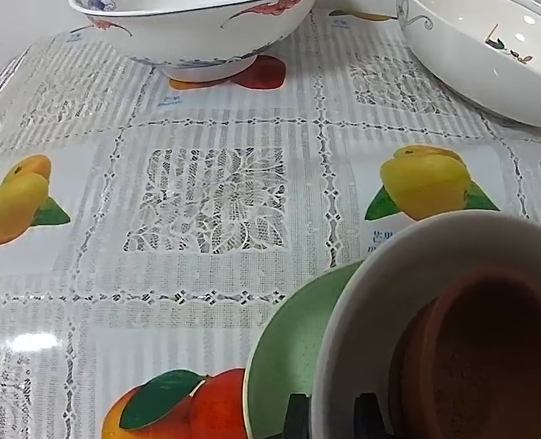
> Estimate the real-world distance between the green plate at x=291, y=342 and the blue-and-white crane bowl at x=195, y=16. A rough figure will do.
Roughly 17 cm.
> For this photo, is the blue-and-white crane bowl at x=195, y=16 or the green plate at x=291, y=342 closer to the camera?
The green plate.
> how far away is point x=423, y=117 from the camera in this shot
A rough figure will do.
Roughly 25 cm.
